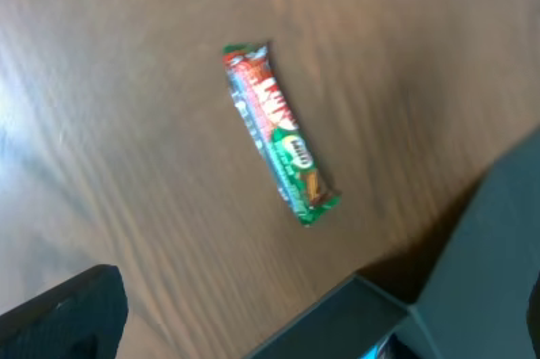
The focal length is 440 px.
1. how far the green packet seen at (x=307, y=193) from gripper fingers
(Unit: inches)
Looks like 8.7 inches.
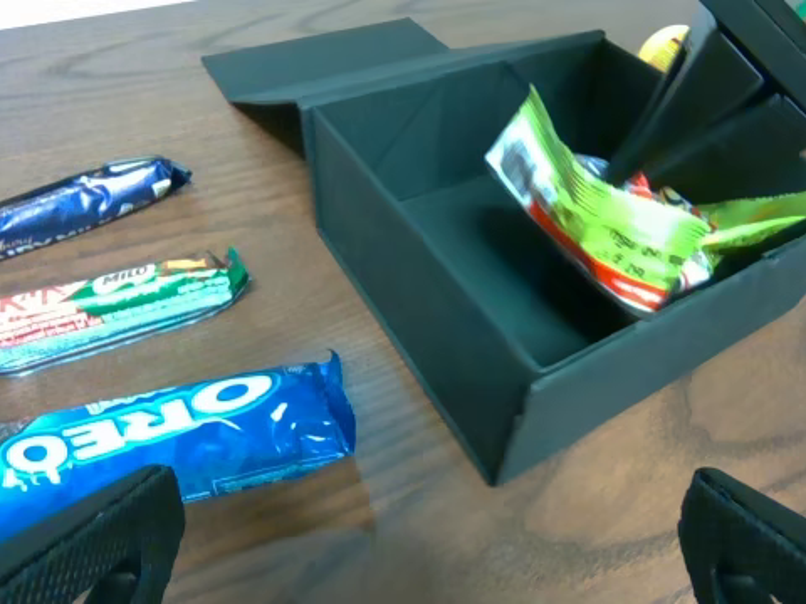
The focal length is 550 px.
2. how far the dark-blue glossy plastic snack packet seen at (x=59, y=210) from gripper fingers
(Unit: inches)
Looks like 11.4 inches.
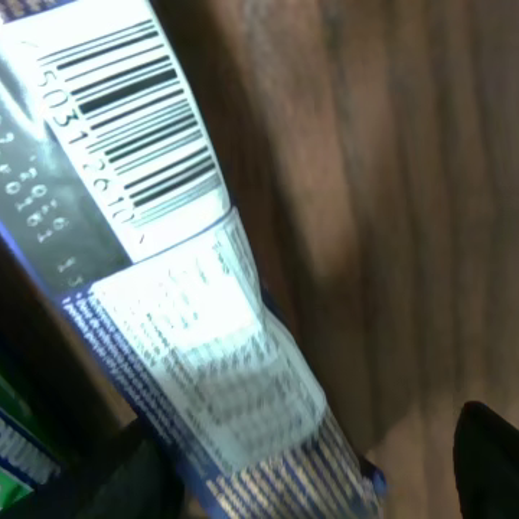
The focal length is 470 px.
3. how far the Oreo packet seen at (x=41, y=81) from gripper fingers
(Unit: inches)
Looks like 3.0 inches.
